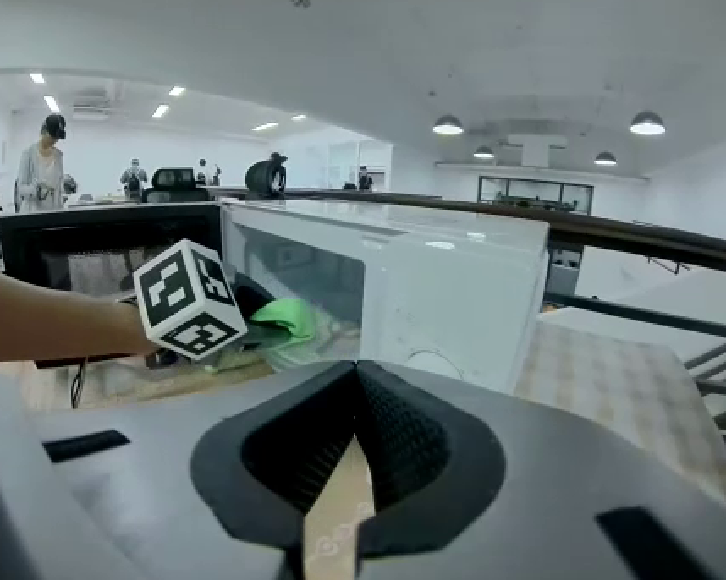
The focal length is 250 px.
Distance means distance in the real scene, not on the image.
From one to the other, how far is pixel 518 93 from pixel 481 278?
5240mm

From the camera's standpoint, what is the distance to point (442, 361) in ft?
0.478

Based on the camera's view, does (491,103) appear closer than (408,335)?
No

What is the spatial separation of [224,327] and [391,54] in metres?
4.360

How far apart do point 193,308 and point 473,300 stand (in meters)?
0.191

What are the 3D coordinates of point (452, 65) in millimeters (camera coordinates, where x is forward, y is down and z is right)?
(2849, -3359, 1431)

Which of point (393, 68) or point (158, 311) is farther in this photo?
point (393, 68)

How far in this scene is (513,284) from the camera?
113 millimetres

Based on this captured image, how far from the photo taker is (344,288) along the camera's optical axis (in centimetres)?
60.2

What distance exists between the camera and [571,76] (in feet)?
7.675

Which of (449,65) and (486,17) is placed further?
(449,65)

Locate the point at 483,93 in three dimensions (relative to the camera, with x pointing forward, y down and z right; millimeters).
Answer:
(3457, -3383, 2206)

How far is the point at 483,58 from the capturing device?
2592 millimetres

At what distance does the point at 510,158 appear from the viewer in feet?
16.433

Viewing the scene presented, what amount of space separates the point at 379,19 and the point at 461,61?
1.435 metres

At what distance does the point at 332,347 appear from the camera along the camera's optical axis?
38.8 cm

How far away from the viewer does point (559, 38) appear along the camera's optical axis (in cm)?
174.9

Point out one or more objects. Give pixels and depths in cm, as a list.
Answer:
- cloth (290,315): 32.6 cm
